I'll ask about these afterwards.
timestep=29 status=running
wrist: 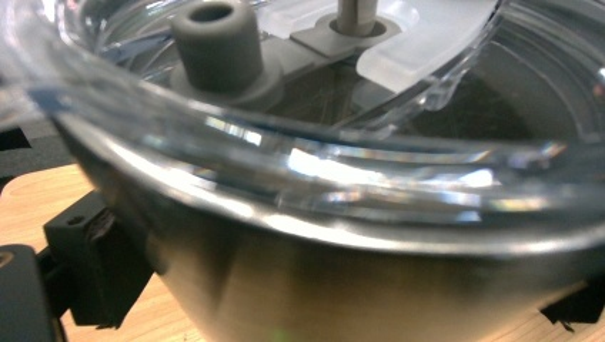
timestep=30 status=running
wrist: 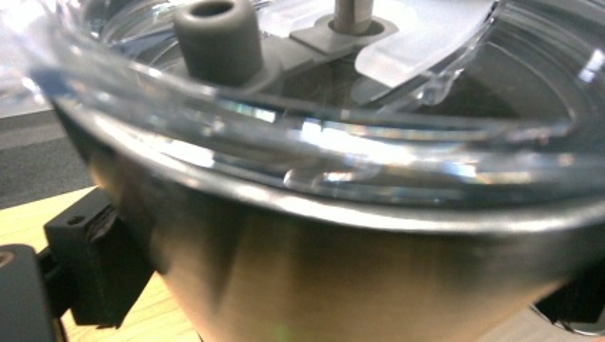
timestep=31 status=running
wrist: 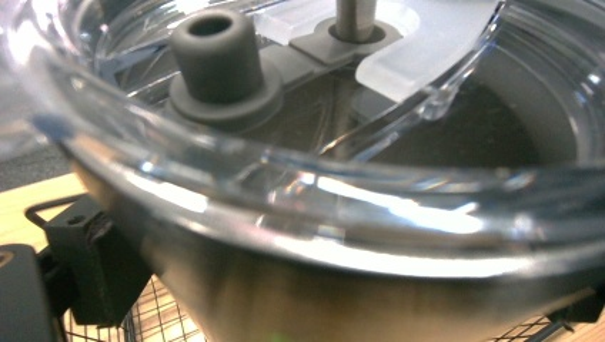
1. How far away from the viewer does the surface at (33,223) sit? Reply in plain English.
From the lens, the surface at (33,223) is about 264 mm away.
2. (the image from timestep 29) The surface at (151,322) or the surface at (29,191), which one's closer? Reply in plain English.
Depth-wise, of the surface at (29,191) and the surface at (151,322), the nearer is the surface at (151,322).
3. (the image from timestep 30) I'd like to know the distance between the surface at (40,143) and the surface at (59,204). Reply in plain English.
A string stretched from the surface at (40,143) to the surface at (59,204) would measure 1347 mm.
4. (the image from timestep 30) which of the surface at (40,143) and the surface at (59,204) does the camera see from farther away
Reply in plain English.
Of the surface at (40,143) and the surface at (59,204), the one sitting further away is the surface at (40,143).
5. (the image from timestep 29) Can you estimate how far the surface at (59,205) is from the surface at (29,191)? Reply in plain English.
The Euclidean distance from the surface at (29,191) to the surface at (59,205) measures 54 mm.
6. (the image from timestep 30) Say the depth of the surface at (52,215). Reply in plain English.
The surface at (52,215) is at a depth of 379 mm.
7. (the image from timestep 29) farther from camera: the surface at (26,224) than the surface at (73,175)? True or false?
false
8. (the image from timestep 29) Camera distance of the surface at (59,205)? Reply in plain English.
The surface at (59,205) lies at roughly 376 mm from the camera.
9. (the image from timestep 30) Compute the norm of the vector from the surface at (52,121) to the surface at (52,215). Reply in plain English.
distance from the surface at (52,121) to the surface at (52,215) is roughly 1494 mm
